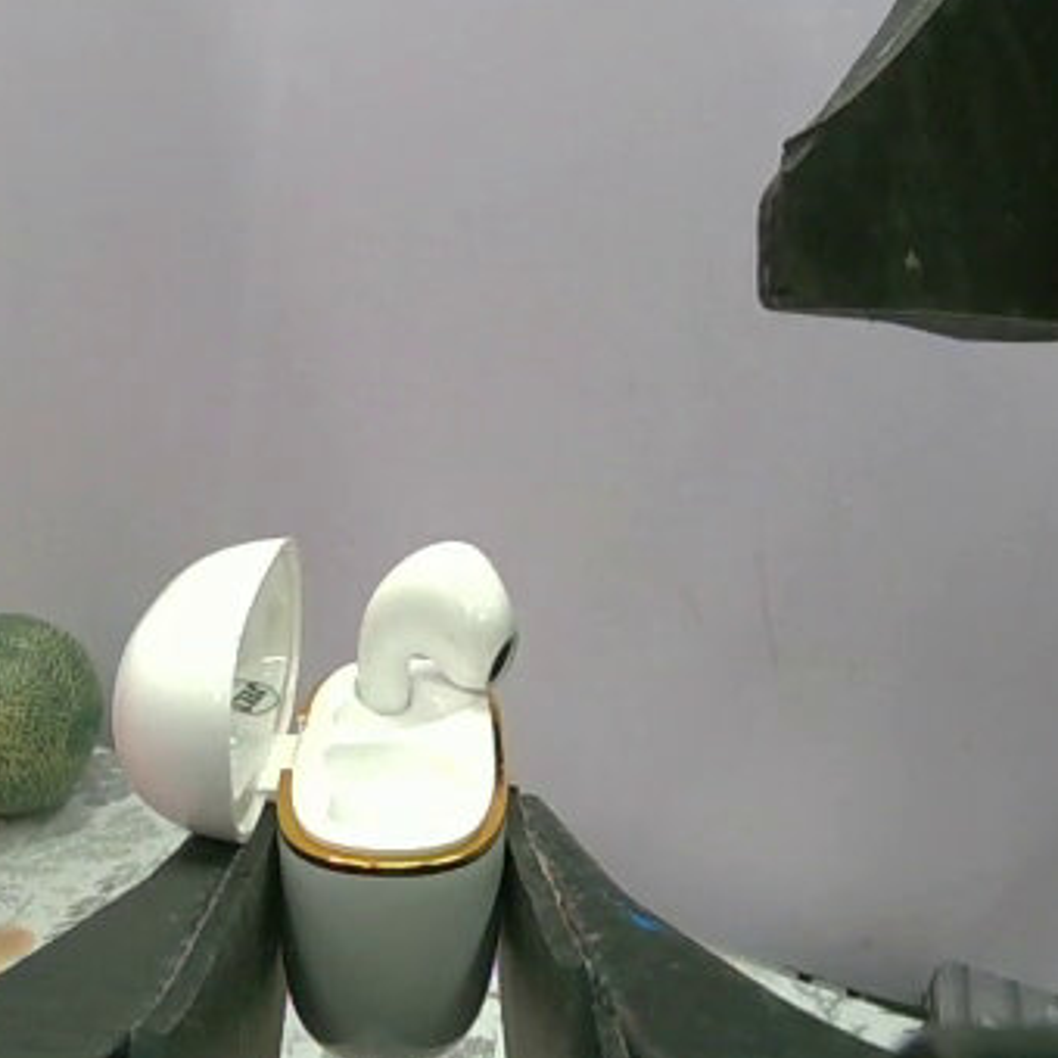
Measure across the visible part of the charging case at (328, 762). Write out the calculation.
Physical size ≈ 5.0 cm
Edges: (189, 571), (487, 981)
Apparent size = √((487 − 189)² + (981 − 571)²) = 507 px
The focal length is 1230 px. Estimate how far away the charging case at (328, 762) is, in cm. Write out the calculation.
Distance from the camera = focal length × physical size / apparent size = 1230 × 5.0 / 507 = 12.1 cm
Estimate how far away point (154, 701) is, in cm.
11.1
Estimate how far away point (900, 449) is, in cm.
64.6
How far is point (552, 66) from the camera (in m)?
0.64
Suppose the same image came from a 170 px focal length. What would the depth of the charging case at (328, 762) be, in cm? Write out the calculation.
Distance from the camera = focal length × physical size / apparent size = 170 × 5.0 / 507 = 1.7 cm
